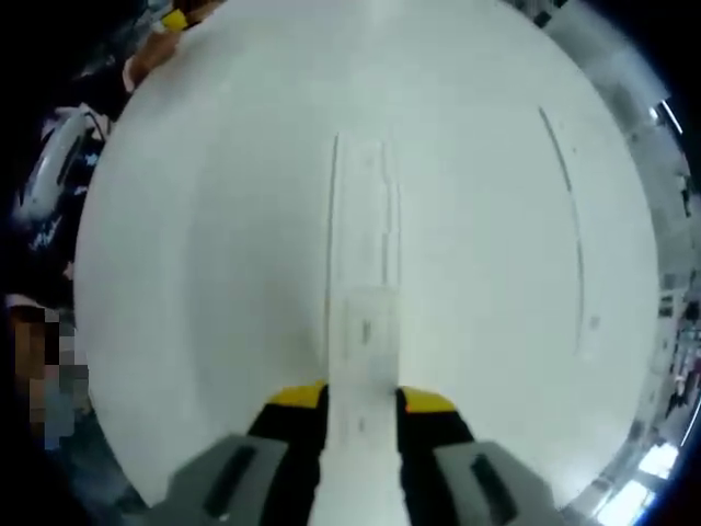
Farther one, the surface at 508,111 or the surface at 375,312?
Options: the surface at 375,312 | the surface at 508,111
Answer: the surface at 508,111
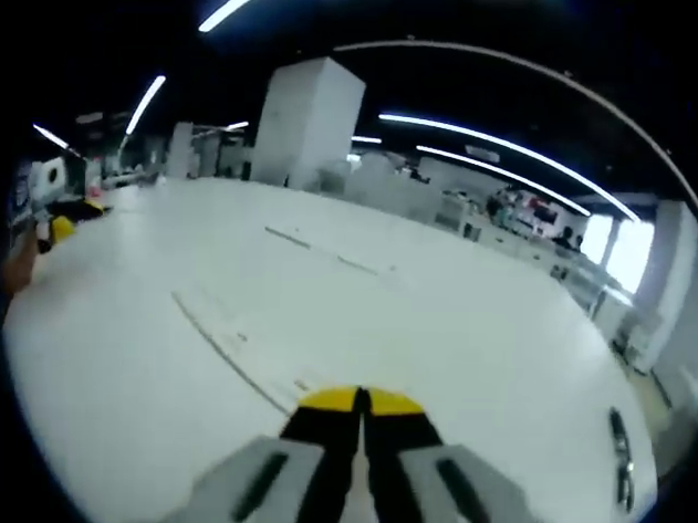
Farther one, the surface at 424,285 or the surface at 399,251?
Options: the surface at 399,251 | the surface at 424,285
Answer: the surface at 399,251
